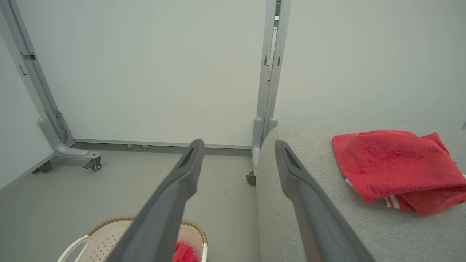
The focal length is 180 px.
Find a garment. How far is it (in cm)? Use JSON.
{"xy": [398, 167], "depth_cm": 24.2}
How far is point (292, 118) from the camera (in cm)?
81.1
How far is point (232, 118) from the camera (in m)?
0.83
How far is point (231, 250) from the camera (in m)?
0.53
